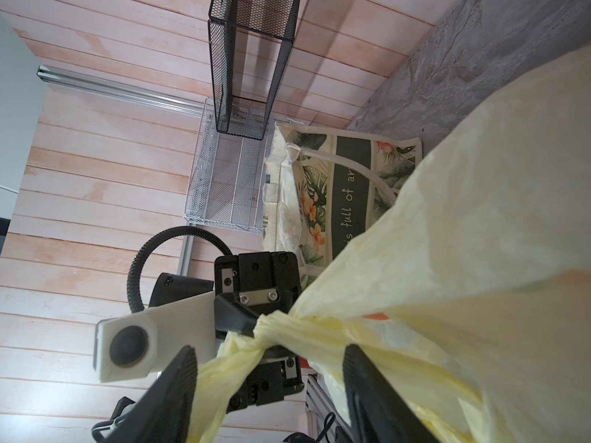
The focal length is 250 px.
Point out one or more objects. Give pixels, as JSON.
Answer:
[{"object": "handle strand", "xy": [223, 372]}]

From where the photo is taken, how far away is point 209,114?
68.3 centimetres

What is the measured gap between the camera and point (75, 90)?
695 millimetres

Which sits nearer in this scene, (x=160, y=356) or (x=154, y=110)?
(x=160, y=356)

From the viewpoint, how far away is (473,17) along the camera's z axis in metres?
0.387

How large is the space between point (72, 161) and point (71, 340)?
0.488 meters

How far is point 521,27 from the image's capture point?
0.319m

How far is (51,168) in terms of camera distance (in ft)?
2.160

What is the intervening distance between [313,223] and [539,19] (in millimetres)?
335

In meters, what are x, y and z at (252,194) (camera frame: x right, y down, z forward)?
(-0.130, -0.075, 0.716)

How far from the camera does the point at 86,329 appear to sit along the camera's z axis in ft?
2.104

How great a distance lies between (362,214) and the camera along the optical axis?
1.439 feet

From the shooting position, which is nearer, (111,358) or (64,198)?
(111,358)

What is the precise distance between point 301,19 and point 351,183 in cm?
34.2

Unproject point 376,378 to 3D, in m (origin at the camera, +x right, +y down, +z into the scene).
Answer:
(0.023, 0.042, 0.075)

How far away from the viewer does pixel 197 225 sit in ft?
2.394

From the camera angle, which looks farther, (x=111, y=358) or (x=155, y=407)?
(x=111, y=358)

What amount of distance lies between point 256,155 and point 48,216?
63.1 cm
